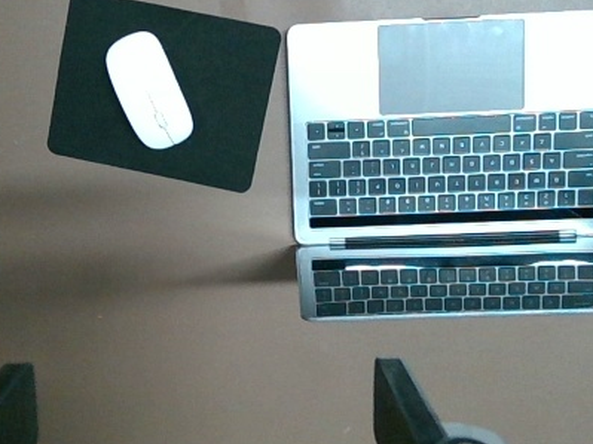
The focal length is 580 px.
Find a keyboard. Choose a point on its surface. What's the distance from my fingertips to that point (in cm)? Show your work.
Where the fingertips would meet: at (207, 373), depth ≈ 16.4 cm
Keyboard: at (501, 165), depth ≈ 54.2 cm
Forward = object depth - fingertip depth = 54.2 - 16.4 = 37.8 cm
Right of the fingertips ≈ 25.4 cm
Down from the fingertips ≈ -5.4 cm
Total distance = sqrt(forward^2 + right^2 + down^2) = sqrt(37.8^2 + 25.4^2 + (-5.4)^2) = 45.9 cm
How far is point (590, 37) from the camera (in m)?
0.525
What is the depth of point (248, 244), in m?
0.571
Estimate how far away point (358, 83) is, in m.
0.541
